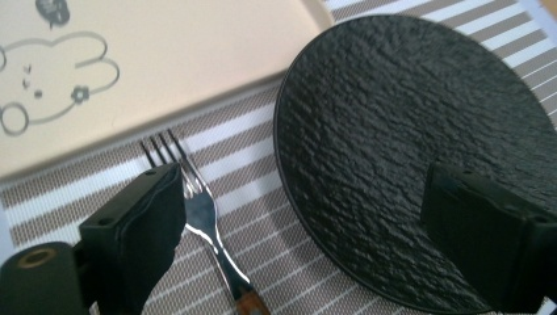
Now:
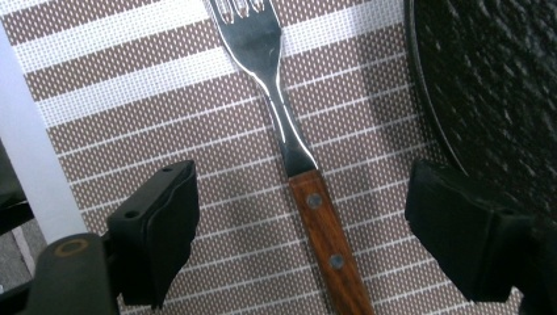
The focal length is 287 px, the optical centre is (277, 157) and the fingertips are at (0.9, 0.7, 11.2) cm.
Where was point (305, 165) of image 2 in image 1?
[245, 288]
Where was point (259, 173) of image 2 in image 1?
[213, 304]
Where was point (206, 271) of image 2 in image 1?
out of view
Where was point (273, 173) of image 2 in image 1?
[224, 301]
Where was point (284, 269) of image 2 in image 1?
out of view
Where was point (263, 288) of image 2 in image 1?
out of view
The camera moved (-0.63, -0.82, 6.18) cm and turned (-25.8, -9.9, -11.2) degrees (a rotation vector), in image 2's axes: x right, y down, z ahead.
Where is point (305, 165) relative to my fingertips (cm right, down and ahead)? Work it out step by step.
Match in image 1: (245, 288)
Lens distortion: small
With the camera's turn undone = (245, 288) rotated by (25.8, 9.9, 11.2) degrees = (285, 148)
Shift in x = 285 − 305 = -20 px
Pixels from centre = 285 − 277 = 8 px
Depth = (focal length × move right − pixels from centre × move ahead) / shift = (287 × (-0.63) − 8 × 6.18) / (-20) = (-180.81 − 49.44) / (-20) = -230.25 / (-20) = 11.5 cm
Right of the camera = (x − centre x) × depth / focal length = (305 − 277) × 11.5 / 287 = 1.1 cm
Down from the camera = (y − centre y) × depth / focal length = (165 − 157) × 11.5 / 287 = 0.3 cm
From the fingertips = (right, down, depth) − fingertips = (1.1, 0.3, 11.5) − (0.9, 0.7, 11.2) = (0.2, -0.4, 0.3) cm
Between the fingers? yes
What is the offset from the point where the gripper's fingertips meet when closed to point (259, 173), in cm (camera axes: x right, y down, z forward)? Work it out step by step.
Match in image 1: (213, 304)
Lens distortion: small
With the camera's turn undone = (213, 304) rotated by (25.8, 9.9, 11.2) degrees = (256, 154)
Shift in y = 154 − 173 = -19 px
Pixels from centre = 154 − 157 = -3 px
Depth = (focal length × move down − pixels from centre × move ahead) / shift = (287 × (-0.82) − (-3) × 6.18) / (-19) = (-235.34 − (-18.54)) / (-19) = -216.8 / (-19) = 11.4 cm
Right of the camera = (x − centre x) × depth / focal length = (259 − 277) × 11.4 / 287 = -0.7 cm
Down from the camera = (y − centre y) × depth / focal length = (173 − 157) × 11.4 / 287 = 0.6 cm
From the fingertips = (right, down, depth) − fingertips = (-0.7, 0.6, 11.4) − (0.9, 0.7, 11.2) = (-1.6, -0.1, 0.2) cm
Between the fingers? yes
